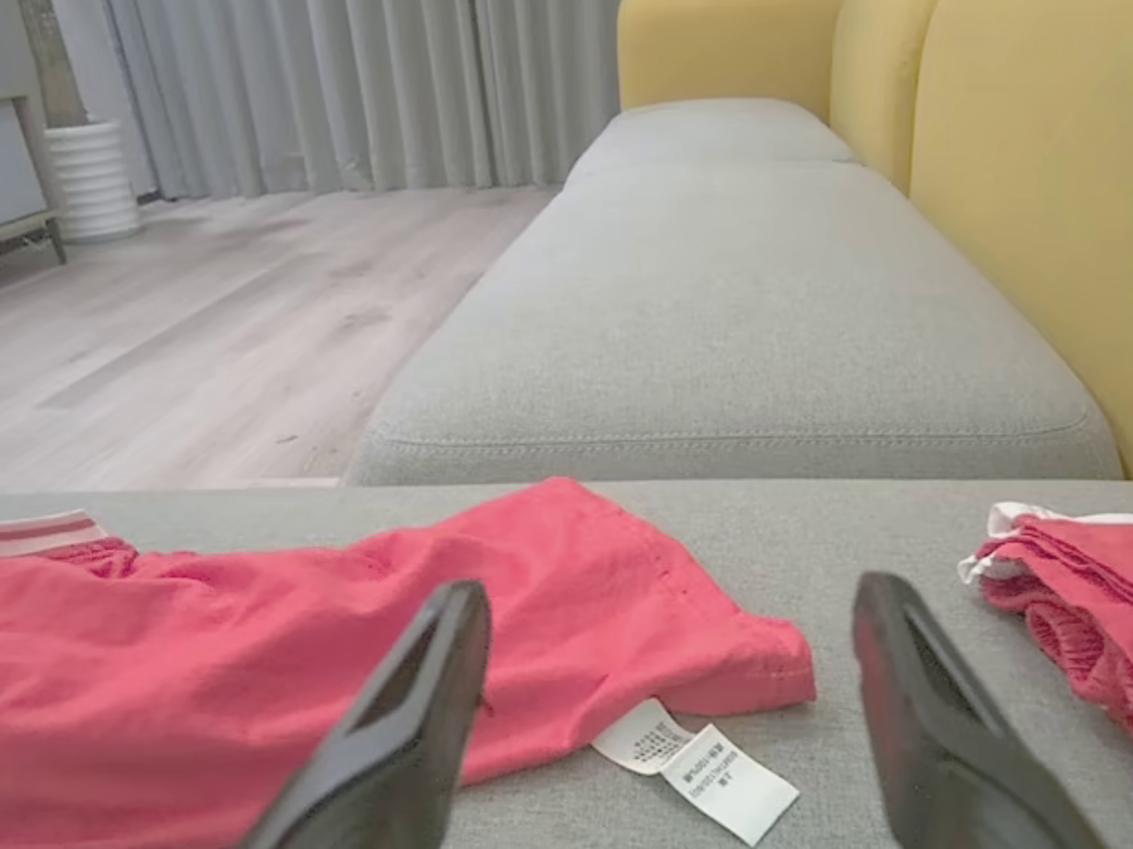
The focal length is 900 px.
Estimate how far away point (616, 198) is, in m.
1.197
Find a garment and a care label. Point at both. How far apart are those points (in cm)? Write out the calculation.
Garment: pixel (17, 701), depth ≈ 24.6 cm
Care label: pixel (725, 783), depth ≈ 26.4 cm
Gap in the image plane ≈ 19.9 cm
Depth gap = 26.4 − 24.6 = 1.8 cm
Straight-line distance = √(gap in the image plane² + depth gap²) = √(19.9² + 1.8²) = 20.0 cm
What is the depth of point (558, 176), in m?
3.627
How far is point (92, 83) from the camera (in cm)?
330.4
